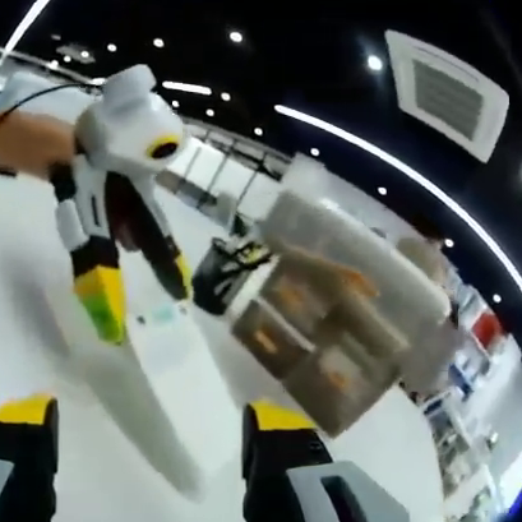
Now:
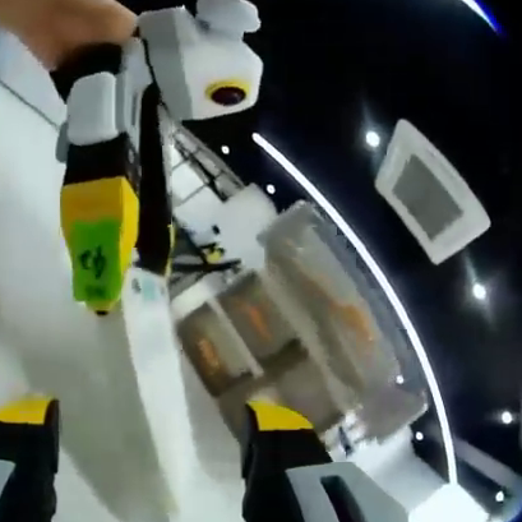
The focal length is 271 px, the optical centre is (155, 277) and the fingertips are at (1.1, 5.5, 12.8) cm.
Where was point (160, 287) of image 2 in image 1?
[179, 309]
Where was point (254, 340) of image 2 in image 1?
[300, 319]
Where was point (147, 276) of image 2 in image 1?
[165, 308]
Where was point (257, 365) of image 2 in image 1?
[308, 342]
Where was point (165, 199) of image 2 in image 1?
[164, 242]
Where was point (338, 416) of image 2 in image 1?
[397, 371]
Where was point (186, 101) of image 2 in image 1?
[138, 166]
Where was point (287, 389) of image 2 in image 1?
[342, 355]
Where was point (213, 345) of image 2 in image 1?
[267, 332]
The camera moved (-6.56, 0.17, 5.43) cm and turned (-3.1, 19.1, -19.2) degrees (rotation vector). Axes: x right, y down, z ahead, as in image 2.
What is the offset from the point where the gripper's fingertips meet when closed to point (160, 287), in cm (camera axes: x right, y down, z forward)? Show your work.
In image 1: (179, 309)
Lens distortion: small
Without the rotation = (179, 309) rotated by (3.1, -19.1, 19.2) degrees = (79, 286)
Shift in x = 79 - 160 = -81 px
Pixels from centre = 79 - 155 = -76 px
Depth = (focal length · move right - pixels from centre · move ahead) / shift = (271 · (-6.56) - (-76) · 5.43) / (-81) = (-1777.76 - (-412.68)) / (-81) = -1365.08 / (-81) = 16.9 cm
Right of the camera = (x - centre x) · depth / focal length = (160 - 155) · 16.9 / 271 = 0.3 cm
Down from the camera = (y - centre y) · depth / focal length = (287 - 277) · 16.9 / 271 = 0.6 cm
Offset = (right, down, depth) - fingertips = (0.3, 0.6, 16.9) - (1.1, 5.5, 12.8) = (-0.8, -4.9, 4.1) cm
Is that point where the fingertips would close? no
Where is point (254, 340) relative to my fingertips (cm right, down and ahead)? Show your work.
In image 1: (300, 319)
Lens distortion: too large to triangulate
Estimated depth ≈ 29.3 cm
Right of the camera ≈ 11.5 cm
Down from the camera ≈ 7.2 cm
Offset = (right, down, depth) - fingertips = (11.5, 7.2, 29.3) - (1.1, 5.5, 12.8) = (10.4, 1.7, 16.5) cm
Is that point where the fingertips would close? no
